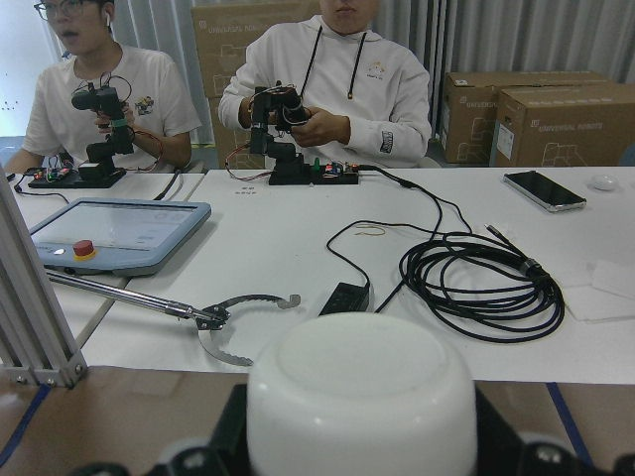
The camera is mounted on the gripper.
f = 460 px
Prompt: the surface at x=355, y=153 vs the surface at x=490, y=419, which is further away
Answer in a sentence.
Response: I'd go with the surface at x=355, y=153.

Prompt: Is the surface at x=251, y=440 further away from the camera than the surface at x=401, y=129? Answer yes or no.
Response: no

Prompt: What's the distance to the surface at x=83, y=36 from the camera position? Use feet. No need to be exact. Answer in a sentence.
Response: It's about 4 feet away.

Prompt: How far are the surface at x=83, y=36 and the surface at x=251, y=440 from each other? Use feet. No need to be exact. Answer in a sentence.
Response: The distance is about 4 feet.

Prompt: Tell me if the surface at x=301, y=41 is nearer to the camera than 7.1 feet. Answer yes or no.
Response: yes

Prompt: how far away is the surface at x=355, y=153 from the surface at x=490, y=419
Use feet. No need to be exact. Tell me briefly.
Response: roughly 4 feet

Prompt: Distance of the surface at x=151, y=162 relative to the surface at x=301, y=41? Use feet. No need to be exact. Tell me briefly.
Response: Around 2 feet.

